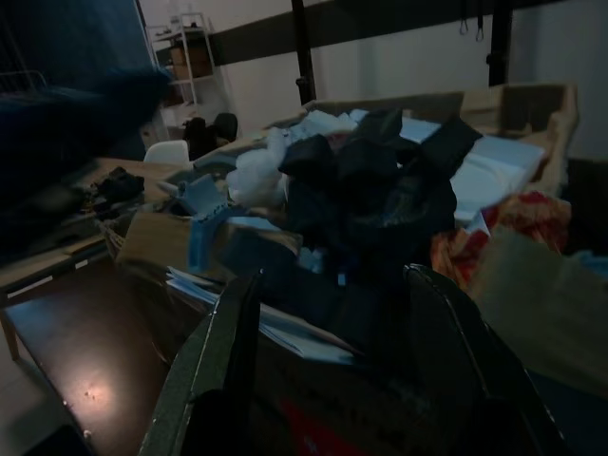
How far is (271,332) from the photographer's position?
0.136 m

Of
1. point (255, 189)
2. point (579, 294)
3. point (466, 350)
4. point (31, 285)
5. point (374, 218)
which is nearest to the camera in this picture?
point (466, 350)

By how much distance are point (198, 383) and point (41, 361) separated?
1.655 ft

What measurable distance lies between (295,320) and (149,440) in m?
0.078

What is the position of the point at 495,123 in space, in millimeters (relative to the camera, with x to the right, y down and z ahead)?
(174, -91, 348)

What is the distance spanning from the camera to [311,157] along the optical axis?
0.176 m

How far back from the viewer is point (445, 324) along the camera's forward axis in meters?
0.083

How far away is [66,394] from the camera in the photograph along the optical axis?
39.7cm

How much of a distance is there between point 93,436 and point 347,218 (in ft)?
1.087

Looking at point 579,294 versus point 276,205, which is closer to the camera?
point 579,294

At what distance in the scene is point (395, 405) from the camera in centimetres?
13.7

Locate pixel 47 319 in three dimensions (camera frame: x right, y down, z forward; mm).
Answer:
(-359, 135, 541)

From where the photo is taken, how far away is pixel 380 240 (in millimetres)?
152

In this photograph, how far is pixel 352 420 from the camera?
0.518 feet

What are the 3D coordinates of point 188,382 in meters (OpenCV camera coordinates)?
(-0.020, 0.028, 0.069)

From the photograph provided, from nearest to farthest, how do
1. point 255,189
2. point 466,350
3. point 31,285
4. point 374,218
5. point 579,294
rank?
point 466,350
point 579,294
point 374,218
point 255,189
point 31,285

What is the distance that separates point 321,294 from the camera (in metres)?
0.135

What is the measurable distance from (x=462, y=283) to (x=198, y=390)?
0.300ft

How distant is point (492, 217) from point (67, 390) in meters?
0.447

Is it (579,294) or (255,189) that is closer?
(579,294)

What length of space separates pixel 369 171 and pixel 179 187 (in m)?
0.164

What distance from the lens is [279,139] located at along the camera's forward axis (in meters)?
0.205

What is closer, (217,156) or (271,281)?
(271,281)
